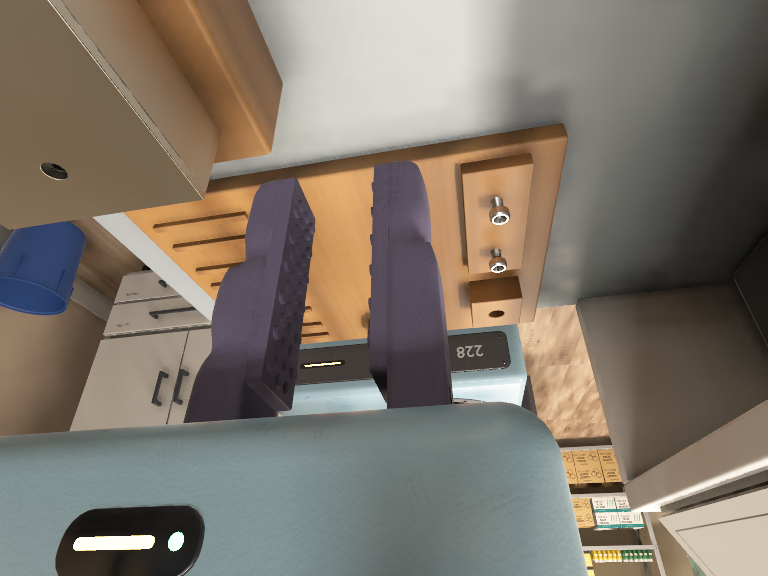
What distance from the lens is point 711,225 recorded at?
25.2 centimetres

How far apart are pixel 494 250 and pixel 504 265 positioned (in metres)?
0.01

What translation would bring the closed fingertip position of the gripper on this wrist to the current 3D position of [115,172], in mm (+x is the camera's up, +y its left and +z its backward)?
(6, 71, -6)

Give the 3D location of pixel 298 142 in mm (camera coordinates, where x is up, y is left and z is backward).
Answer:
(64, 38, -200)

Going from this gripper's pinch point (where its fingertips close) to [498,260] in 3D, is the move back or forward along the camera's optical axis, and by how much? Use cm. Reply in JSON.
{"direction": "forward", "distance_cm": 11.7}

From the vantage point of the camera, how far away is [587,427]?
396.7 centimetres

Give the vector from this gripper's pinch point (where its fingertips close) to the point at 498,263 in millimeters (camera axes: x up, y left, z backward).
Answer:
(-13, -61, -117)

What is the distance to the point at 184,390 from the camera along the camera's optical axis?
1375 millimetres

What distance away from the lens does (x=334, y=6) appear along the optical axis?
151 mm

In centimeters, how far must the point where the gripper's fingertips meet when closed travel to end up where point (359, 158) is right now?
9.4

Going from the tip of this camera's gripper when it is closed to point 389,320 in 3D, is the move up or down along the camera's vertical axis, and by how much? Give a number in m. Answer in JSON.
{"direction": "down", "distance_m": 0.031}

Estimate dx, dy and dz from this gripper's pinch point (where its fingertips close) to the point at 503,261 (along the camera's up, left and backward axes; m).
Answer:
(-0.012, -0.063, -0.117)

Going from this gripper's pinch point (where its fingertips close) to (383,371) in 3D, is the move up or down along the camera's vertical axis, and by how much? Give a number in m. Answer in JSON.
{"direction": "down", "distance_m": 0.040}

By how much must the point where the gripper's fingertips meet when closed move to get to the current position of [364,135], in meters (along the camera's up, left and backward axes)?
(0.041, 0.007, -0.081)

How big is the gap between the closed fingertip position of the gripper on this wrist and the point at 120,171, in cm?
7.0

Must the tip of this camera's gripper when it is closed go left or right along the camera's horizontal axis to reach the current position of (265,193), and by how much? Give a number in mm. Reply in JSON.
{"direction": "left", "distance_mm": 27}

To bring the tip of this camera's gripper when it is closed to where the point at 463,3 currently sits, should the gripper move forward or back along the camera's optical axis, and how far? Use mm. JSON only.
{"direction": "forward", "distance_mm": 35}

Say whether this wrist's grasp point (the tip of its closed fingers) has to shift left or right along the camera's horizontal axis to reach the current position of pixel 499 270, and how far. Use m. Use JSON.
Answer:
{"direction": "right", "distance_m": 0.063}
